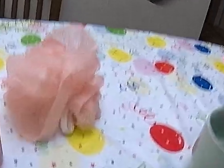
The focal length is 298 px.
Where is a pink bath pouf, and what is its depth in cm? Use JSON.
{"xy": [55, 85], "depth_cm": 28.2}
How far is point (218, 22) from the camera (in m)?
2.976
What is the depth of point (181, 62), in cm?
53.1
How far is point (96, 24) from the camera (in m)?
1.292
